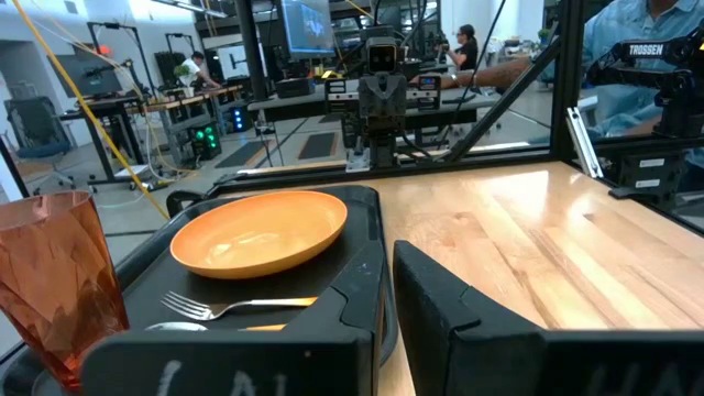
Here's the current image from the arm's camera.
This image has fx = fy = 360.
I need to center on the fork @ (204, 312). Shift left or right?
The fork @ (204, 312)? left.
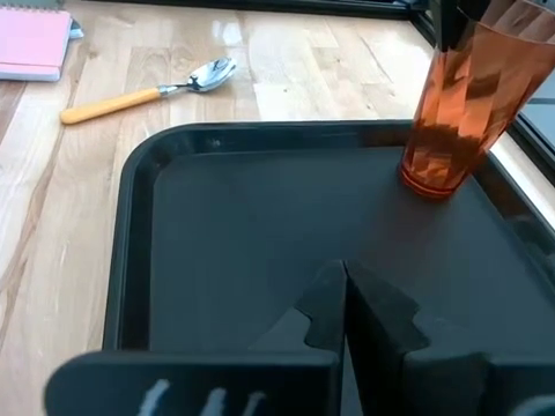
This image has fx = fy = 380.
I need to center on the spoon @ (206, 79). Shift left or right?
The spoon @ (206, 79)? left.
